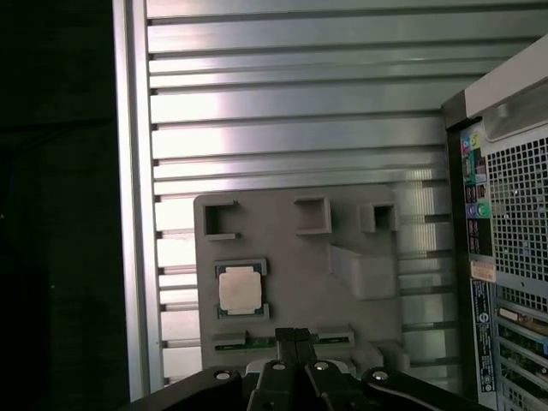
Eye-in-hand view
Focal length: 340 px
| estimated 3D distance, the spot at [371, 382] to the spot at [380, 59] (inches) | 14.5 |
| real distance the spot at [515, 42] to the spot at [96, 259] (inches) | 49.8 |
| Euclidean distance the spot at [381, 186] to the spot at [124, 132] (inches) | 11.4 |
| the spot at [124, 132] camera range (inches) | 14.8 |
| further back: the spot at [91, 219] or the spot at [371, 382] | spot at [91, 219] |
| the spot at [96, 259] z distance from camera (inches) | 46.9 |
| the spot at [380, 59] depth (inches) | 15.1 |
